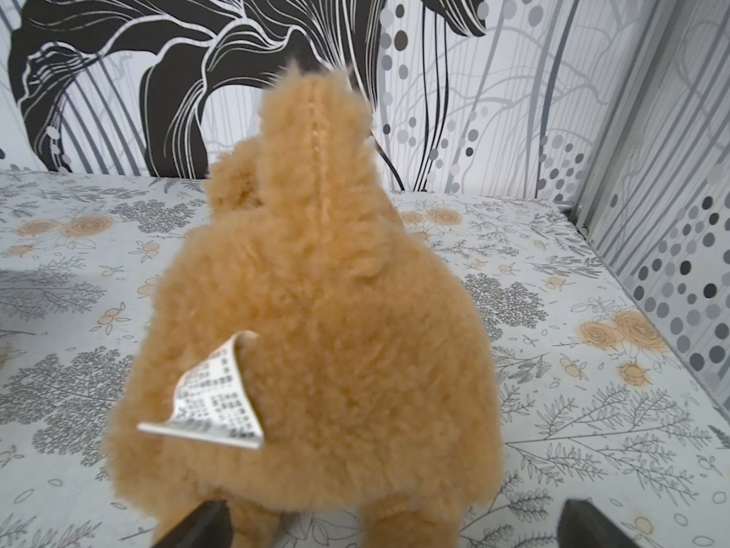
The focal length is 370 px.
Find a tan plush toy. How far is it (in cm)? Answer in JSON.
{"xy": [329, 352], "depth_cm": 9.2}
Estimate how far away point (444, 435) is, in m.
0.11
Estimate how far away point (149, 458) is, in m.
0.11
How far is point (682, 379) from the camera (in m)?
0.27
